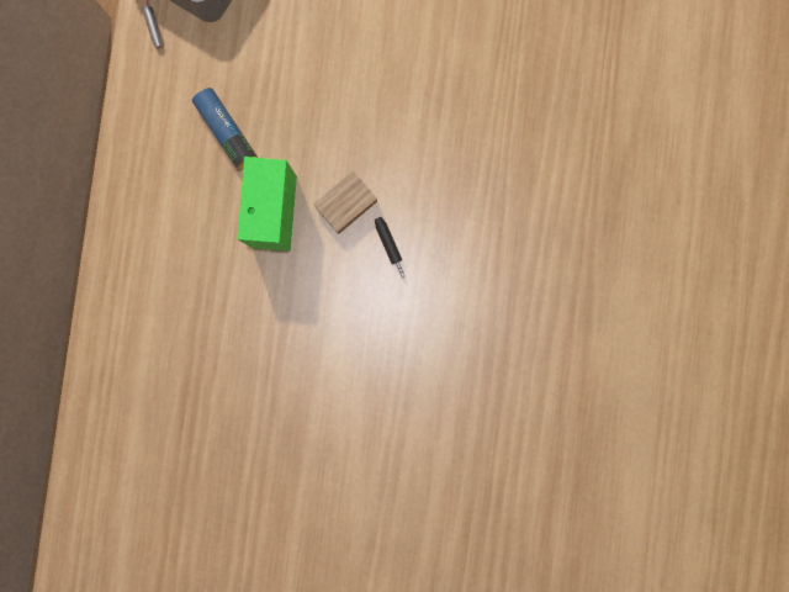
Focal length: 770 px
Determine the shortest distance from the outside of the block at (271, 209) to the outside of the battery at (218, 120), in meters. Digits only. 0.01
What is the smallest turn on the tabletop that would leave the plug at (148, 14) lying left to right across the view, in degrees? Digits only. 73
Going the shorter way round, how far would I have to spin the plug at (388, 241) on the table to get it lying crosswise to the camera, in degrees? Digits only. 66
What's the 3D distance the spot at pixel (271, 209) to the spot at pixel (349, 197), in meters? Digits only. 0.08
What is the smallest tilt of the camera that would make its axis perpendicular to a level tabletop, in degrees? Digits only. 2
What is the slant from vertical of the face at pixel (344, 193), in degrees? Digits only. 90
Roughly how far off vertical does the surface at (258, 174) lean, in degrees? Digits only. 90
